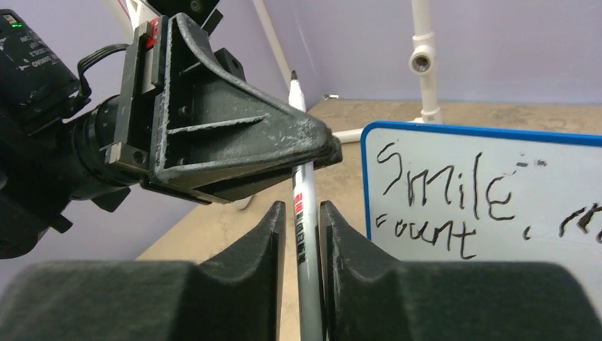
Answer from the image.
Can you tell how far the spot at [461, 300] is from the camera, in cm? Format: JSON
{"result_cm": 3.3}
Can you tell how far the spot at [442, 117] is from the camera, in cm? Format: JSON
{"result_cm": 62.1}
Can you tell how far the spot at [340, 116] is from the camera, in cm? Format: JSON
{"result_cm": 78.4}
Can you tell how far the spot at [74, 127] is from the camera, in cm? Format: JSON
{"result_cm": 19.3}
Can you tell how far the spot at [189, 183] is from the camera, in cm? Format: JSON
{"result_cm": 15.0}
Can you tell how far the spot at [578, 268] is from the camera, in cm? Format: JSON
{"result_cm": 19.5}
